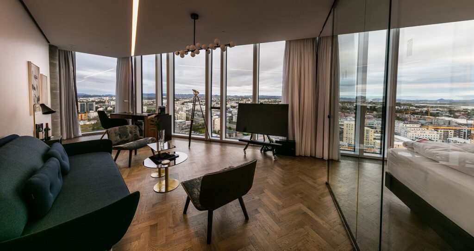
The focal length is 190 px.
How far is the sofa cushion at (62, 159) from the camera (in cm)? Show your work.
Opposite edges: (50, 146), (69, 169)
Real size ≈ 33.2 cm
Size in the image = sqrt((69 - 50)^2 + (169 - 146)^2) = 30 px
Depth = focal length * real size / size in the image = 190 * 33.2 / 30 = 210.3 cm
